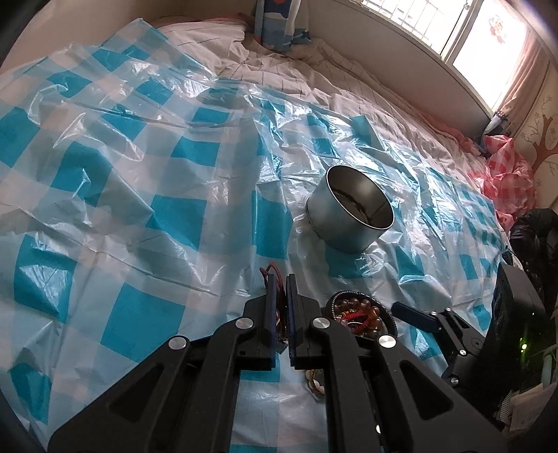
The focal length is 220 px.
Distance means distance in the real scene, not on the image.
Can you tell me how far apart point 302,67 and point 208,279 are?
868 mm

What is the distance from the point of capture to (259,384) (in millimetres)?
124

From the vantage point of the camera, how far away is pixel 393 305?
0.19 metres

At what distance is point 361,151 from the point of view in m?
0.42

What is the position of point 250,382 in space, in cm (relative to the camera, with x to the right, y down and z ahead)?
(-1.9, 11.2, 12.4)

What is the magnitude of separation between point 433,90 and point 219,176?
1.28 meters

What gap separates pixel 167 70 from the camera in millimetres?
289

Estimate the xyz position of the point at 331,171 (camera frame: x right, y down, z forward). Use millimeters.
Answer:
(65, -66, 245)

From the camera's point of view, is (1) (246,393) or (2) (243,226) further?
(2) (243,226)

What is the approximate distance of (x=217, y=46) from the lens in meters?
0.42

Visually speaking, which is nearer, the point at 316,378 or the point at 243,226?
the point at 316,378

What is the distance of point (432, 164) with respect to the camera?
23.55 inches

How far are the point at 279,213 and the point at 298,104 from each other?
0.37m

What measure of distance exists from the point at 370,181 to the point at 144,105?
33.4 cm

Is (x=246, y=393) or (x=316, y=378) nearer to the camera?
(x=246, y=393)

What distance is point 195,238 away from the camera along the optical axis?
18.2cm

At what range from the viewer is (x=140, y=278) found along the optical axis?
14.2 cm

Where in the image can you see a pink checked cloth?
(505, 174)
